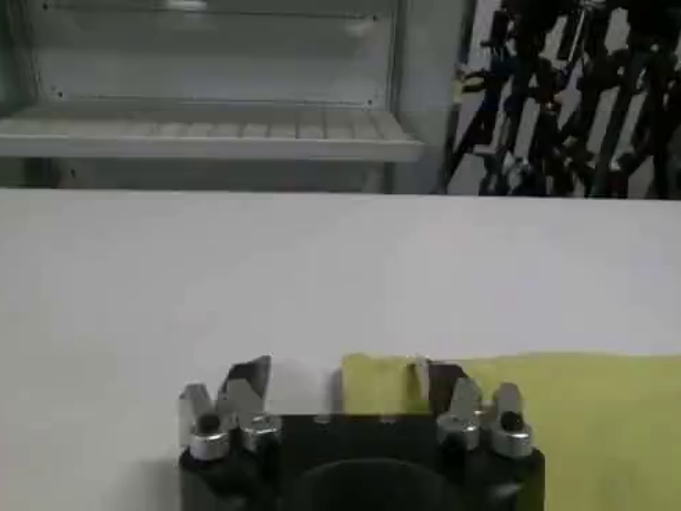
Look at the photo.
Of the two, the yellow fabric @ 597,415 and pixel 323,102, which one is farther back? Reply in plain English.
The farther one is pixel 323,102.
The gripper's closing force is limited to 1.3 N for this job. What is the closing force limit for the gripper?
1.3 N
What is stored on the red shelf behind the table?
The shelf is white, not red, and looks empty.
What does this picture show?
An open two-fingered gripper is over a pale tabletop beside a flat piece of cloth, with a shelf and a cluster of dark equipment in the background.
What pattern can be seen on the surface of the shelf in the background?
It has a row of evenly spaced lines running from front to back.
